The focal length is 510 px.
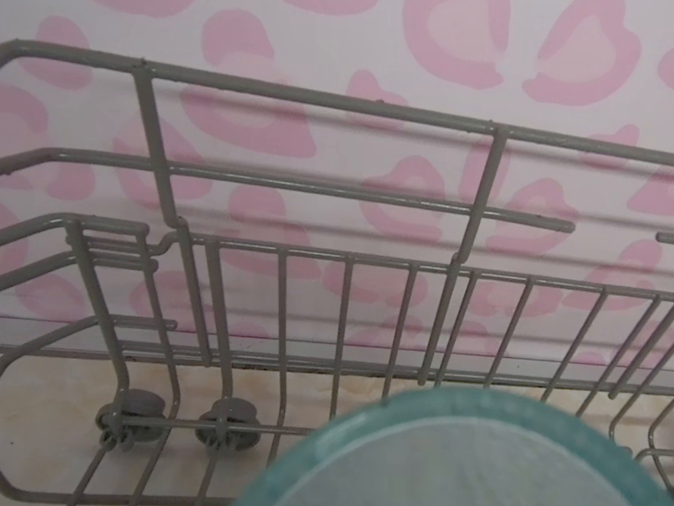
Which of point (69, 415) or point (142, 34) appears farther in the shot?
point (69, 415)

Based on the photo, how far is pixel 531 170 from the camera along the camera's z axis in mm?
300

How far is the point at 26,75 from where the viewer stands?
0.984 ft

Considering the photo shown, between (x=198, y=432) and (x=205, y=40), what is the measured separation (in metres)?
0.205

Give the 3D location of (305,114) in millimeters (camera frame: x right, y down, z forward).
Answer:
(-15, -72, 294)

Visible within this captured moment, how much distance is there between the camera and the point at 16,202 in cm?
35.4

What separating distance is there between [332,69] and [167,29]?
79 mm

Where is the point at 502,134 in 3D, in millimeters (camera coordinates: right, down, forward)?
(58, -39, 169)

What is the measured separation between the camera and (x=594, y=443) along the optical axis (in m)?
0.065

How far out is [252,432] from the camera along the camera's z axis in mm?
332

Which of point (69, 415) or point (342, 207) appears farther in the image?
point (69, 415)

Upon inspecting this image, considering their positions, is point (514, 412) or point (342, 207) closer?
point (514, 412)

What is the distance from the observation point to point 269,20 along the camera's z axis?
264 millimetres

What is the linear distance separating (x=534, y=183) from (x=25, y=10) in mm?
276

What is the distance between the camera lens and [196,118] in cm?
30.4

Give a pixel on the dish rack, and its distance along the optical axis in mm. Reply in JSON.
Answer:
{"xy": [496, 133], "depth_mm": 171}

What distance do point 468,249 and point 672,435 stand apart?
0.273 m

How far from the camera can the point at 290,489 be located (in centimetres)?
7.2
